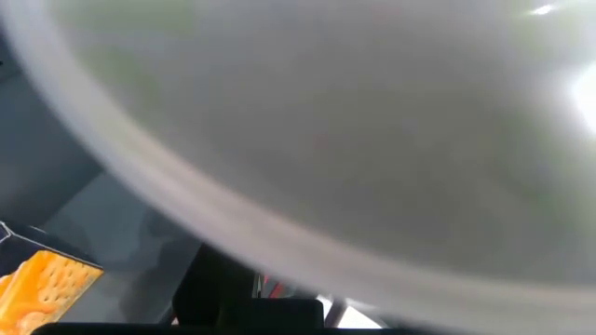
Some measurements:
(1) What's the distance from my viewpoint to the surface at x=80, y=152 in cm? Just the number.
Solution: 26.8
(2) Camera-to-surface at x=86, y=282 range in cm? Just the number.
Solution: 22.6
(3) Find the depth of the surface at x=98, y=196. I need it in cm. Just the number.
Solution: 25.3
